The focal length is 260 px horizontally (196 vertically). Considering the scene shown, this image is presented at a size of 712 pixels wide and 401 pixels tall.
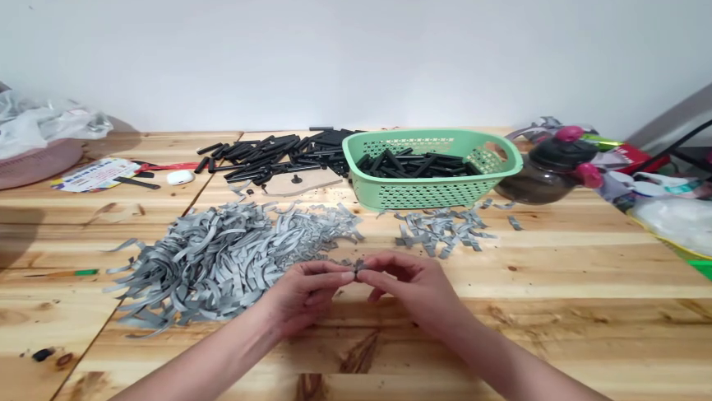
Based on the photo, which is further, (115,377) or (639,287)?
(639,287)

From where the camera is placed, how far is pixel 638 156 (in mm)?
856

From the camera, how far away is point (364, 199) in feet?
1.514

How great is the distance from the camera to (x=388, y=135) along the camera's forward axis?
1.707 ft

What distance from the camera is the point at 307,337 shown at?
305 mm

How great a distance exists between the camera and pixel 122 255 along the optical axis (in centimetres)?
37.5

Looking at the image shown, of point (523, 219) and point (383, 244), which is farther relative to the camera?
point (523, 219)

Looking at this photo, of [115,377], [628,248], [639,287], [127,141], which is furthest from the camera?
[127,141]

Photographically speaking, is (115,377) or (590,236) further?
(590,236)

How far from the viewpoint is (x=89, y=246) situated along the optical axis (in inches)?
15.20

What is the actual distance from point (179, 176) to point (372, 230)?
1.612 feet

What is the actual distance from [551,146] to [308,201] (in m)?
0.422

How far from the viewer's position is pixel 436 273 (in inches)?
10.87

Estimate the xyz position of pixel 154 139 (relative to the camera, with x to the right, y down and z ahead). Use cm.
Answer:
(-59.0, -23.6, 68.6)

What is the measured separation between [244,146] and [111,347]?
55.2 centimetres

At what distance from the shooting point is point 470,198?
46.6 centimetres

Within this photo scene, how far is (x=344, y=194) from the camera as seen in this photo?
0.516 meters

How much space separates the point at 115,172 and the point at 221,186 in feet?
0.945

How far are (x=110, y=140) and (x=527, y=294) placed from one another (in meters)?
1.081

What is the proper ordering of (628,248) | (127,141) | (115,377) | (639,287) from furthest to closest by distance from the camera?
(127,141) > (628,248) > (639,287) > (115,377)

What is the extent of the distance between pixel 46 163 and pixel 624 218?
115.9 cm

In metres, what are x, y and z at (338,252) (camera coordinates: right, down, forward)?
(-0.029, 0.107, 0.400)

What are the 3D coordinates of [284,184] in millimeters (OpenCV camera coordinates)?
(-151, -45, 519)
